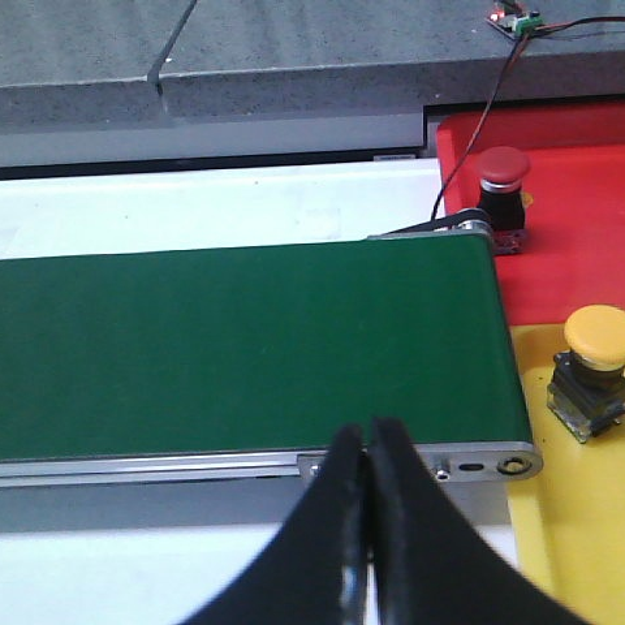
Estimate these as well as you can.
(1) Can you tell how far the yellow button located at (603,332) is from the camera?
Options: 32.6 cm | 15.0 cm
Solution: 32.6 cm
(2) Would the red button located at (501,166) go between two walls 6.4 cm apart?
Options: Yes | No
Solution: Yes
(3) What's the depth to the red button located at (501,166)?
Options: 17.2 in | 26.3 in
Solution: 17.2 in
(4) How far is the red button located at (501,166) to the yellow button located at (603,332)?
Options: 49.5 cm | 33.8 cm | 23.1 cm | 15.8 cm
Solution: 15.8 cm
